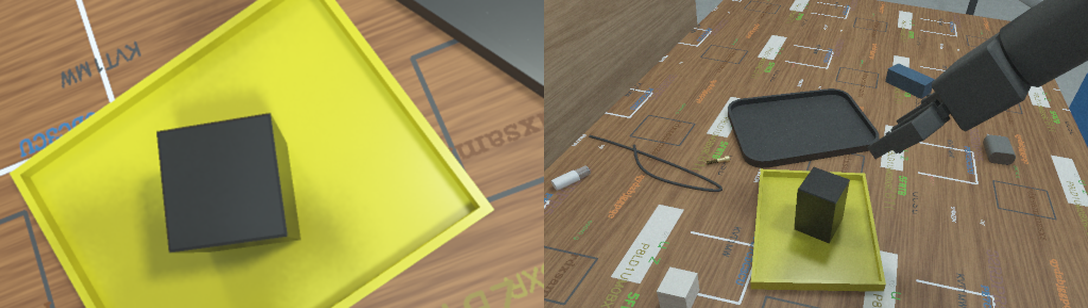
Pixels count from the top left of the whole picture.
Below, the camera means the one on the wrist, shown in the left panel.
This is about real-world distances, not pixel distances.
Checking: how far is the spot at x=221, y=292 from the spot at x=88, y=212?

Roughly 7.7 centimeters in a straight line.

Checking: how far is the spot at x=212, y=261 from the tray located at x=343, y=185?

Roughly 7.1 centimeters in a straight line.

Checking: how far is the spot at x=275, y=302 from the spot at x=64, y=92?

Roughly 15.1 centimeters in a straight line.

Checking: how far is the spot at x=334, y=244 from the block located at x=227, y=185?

Roughly 8.0 centimeters in a straight line.

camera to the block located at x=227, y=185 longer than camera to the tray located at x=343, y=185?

Nope

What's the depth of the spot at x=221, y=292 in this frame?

Roughly 28.2 centimeters.

